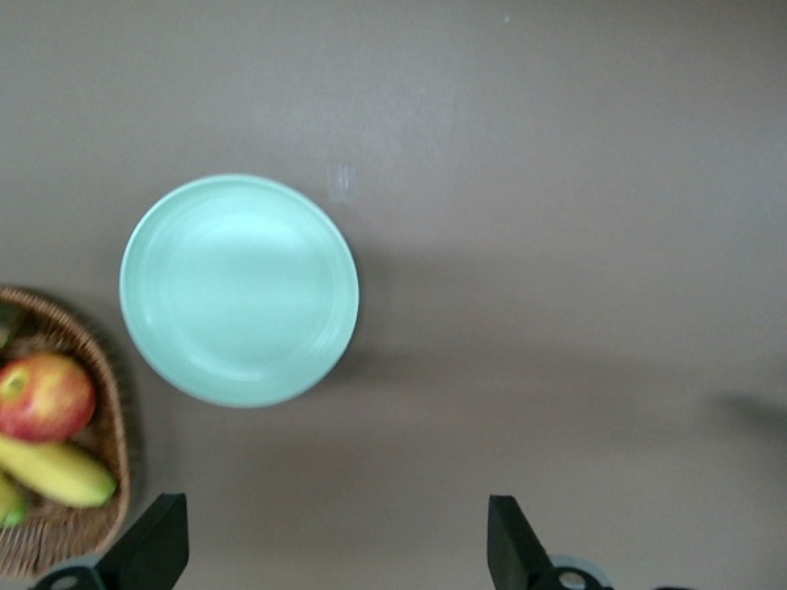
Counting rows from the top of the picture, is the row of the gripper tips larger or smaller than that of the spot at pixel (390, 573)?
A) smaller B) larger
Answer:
A
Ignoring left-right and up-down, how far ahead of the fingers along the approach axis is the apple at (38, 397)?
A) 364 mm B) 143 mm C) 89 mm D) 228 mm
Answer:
D
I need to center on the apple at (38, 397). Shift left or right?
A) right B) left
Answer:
B
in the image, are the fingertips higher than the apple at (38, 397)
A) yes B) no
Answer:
B
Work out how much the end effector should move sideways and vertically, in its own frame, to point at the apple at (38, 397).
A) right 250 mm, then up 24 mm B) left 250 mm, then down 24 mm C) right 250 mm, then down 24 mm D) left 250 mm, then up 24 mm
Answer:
B
